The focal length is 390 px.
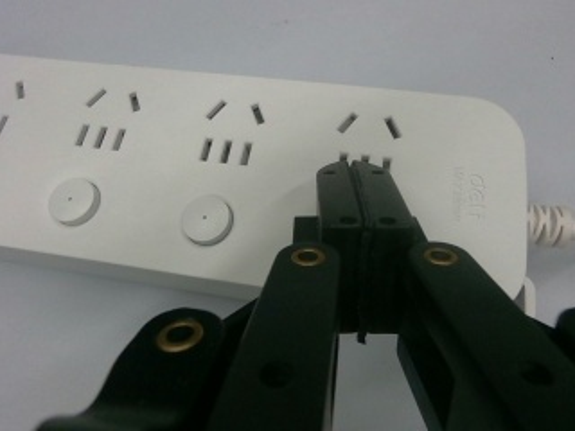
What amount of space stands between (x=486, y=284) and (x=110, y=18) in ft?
0.697

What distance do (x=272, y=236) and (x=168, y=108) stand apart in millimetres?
60

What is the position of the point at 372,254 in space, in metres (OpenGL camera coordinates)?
(0.018, -0.008, -0.082)

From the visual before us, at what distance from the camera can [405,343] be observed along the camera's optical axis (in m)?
0.084

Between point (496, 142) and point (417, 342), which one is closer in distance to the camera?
point (417, 342)

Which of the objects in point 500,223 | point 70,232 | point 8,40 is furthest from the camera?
point 8,40

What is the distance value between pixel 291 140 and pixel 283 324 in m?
0.077

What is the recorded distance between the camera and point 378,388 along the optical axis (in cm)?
12.5

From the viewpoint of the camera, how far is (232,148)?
128 mm

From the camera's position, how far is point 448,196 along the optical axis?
0.111 metres

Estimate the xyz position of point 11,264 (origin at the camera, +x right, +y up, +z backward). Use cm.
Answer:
(-10.7, -1.9, -16.2)

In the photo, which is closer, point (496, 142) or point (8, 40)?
point (496, 142)

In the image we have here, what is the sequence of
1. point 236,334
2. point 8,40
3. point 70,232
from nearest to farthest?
1. point 236,334
2. point 70,232
3. point 8,40

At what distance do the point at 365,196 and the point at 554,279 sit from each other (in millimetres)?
86

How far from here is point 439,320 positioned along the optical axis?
6.3 cm

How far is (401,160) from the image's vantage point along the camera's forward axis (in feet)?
0.384

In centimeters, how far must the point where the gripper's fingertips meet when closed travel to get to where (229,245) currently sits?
3.9

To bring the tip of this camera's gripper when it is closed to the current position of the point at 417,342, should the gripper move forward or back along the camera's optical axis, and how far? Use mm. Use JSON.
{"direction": "back", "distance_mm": 33}

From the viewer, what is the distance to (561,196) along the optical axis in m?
0.136

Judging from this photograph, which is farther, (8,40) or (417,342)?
(8,40)

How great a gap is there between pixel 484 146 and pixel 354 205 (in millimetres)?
55

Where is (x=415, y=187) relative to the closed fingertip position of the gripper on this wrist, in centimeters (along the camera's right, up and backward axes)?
(1.8, 1.0, -0.3)

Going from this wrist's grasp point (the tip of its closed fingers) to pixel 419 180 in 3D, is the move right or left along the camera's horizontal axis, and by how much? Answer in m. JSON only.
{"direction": "right", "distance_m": 0.019}

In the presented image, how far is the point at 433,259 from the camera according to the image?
0.251ft

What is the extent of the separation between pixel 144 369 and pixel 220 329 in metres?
0.012

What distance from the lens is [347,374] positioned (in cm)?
12.7

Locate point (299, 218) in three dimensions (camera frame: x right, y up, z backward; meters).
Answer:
(0.003, -0.001, -0.105)
